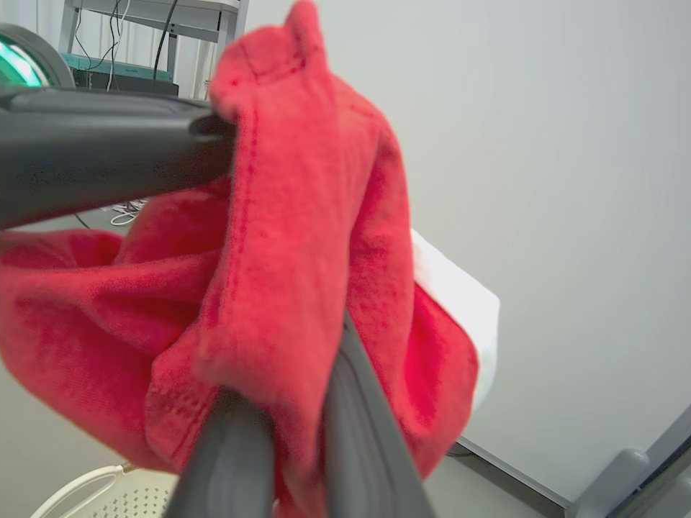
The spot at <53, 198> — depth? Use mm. roughly 63 mm
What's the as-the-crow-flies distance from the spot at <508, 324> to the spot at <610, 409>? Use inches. roughly 7.8 in
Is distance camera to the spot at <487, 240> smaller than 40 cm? nope
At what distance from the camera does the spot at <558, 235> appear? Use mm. roughly 570 mm
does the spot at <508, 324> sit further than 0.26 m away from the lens yep
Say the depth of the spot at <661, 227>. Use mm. roughly 513 mm
